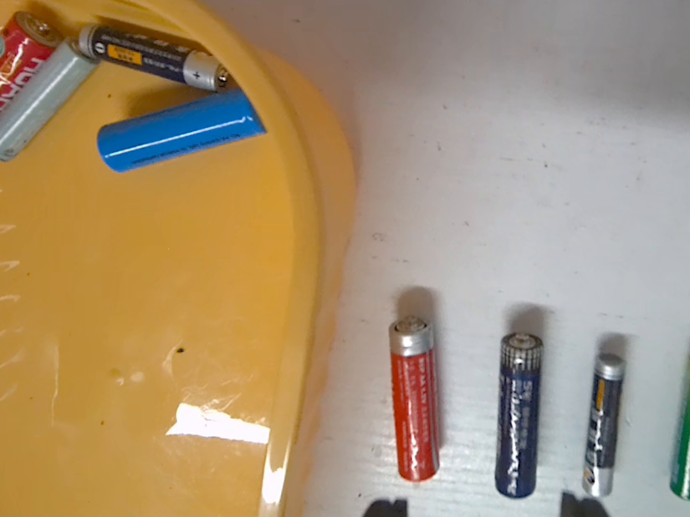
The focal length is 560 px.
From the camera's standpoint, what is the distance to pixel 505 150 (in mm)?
163

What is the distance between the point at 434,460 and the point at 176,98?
133 mm

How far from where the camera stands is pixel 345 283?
18.8cm

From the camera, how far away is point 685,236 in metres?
0.15

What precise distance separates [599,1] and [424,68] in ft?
0.18

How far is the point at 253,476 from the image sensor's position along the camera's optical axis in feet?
0.69

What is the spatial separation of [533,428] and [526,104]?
9.3 centimetres

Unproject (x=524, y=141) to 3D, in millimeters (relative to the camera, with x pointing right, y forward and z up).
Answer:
(54, 161, 33)

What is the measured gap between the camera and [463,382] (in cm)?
18.4

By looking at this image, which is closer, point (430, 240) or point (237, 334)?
point (430, 240)

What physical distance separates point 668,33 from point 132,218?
17.5 centimetres

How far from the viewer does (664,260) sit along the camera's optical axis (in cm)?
15.6

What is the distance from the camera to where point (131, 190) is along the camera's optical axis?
0.652 feet

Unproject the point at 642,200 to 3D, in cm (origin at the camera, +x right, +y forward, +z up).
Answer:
(9.0, 15.4, 1.6)

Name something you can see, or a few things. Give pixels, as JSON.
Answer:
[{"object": "box wall", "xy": [298, 318]}]

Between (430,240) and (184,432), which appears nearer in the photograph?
(430,240)

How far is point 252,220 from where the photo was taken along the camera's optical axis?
18.9cm
